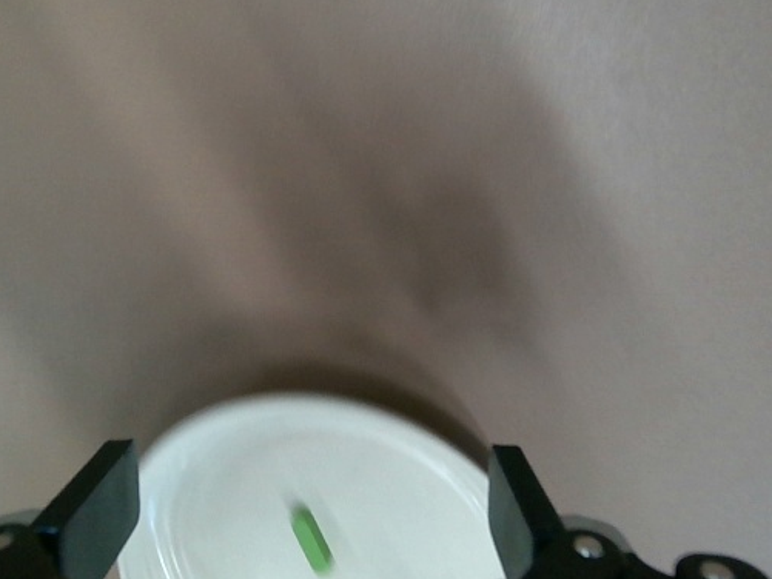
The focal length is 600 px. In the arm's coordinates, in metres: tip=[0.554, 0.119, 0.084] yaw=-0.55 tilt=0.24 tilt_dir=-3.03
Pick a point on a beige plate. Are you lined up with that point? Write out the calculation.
Beige plate: at (218, 485)
Going straight down, the gripper lands at: (370, 327)
Offset right in the picture: about -0.071 m
Offset up in the picture: about -0.082 m
Picture right, in the arm's axes = (cos(yaw), sin(yaw)) = (cos(-0.55), sin(-0.55)) = (0.853, -0.523)
Picture up, in the arm's axes = (-sin(yaw), cos(yaw)) = (0.523, 0.853)
Move = offset right * picture right + offset up * picture up = -0.071 * (0.853, -0.523) + (-0.082) * (0.523, 0.853) = (-0.103, -0.033) m
Goal = tip + move = (0.554, 0.119) + (-0.103, -0.033) = (0.451, 0.086) m
Length of the move = sqrt((-0.103)^2 + (-0.033)^2) = 0.108 m
Lined up (within 0.02 m)? 0.108 >= 0.02, so no
